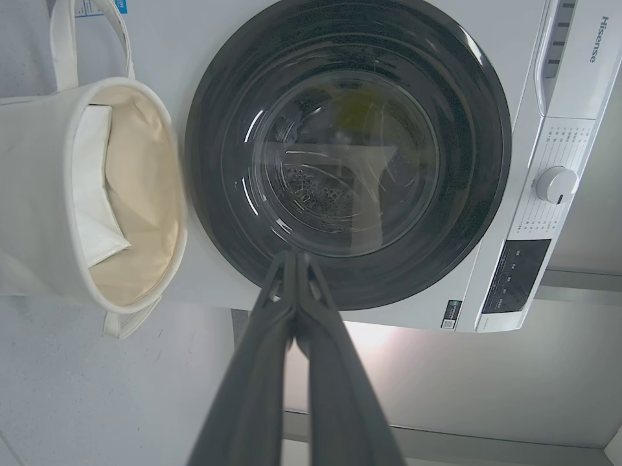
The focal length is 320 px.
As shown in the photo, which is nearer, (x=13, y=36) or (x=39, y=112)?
(x=39, y=112)

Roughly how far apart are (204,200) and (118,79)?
0.209 m

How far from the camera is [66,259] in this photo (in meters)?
0.327

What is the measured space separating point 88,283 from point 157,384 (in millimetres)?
698

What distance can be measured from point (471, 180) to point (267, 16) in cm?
36.4

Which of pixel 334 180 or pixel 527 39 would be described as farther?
pixel 334 180

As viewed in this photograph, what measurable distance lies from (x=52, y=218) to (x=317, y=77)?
38.2 centimetres

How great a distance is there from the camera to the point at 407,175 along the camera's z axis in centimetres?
51.7

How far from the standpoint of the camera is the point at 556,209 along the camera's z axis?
494 millimetres

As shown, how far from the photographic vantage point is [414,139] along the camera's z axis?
0.492m

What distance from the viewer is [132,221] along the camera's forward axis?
0.565 m

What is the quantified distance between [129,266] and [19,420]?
299 mm

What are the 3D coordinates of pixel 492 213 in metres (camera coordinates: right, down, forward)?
(0.269, -0.029, 0.473)

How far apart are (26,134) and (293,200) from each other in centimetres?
37.1

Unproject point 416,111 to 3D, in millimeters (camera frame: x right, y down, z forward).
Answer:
(156, -180, 469)

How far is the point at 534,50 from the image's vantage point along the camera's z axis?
40.4 cm

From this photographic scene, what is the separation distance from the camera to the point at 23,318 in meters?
0.478

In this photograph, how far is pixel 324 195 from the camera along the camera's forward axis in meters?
0.557

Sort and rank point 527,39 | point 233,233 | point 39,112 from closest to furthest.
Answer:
point 39,112
point 527,39
point 233,233

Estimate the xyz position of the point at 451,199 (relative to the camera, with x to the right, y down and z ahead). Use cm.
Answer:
(21.9, -5.2, 49.6)

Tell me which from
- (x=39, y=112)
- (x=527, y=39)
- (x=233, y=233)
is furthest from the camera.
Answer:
(x=233, y=233)

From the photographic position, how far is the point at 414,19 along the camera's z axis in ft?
1.257

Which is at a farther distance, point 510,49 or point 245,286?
point 245,286
